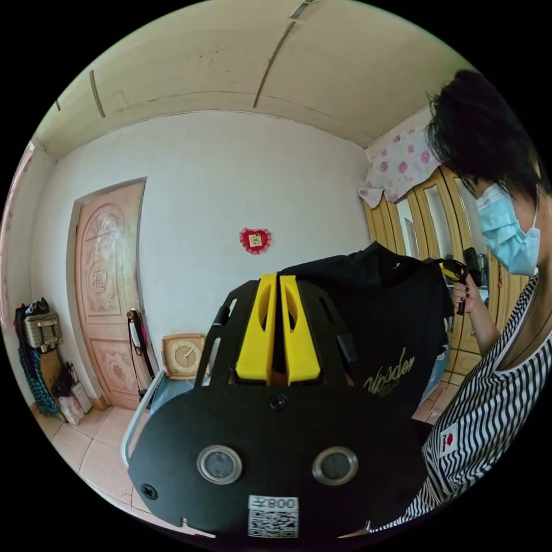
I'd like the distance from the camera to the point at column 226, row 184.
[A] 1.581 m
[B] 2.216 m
[A] 1.581 m

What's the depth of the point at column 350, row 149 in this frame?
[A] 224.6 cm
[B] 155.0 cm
[A] 224.6 cm

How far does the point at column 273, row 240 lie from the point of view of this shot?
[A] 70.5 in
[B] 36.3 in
[A] 70.5 in

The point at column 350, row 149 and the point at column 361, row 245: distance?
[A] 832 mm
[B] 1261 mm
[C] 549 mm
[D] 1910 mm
[D] 1910 mm

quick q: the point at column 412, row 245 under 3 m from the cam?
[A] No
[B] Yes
[B] Yes

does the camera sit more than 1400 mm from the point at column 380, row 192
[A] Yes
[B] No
[A] Yes

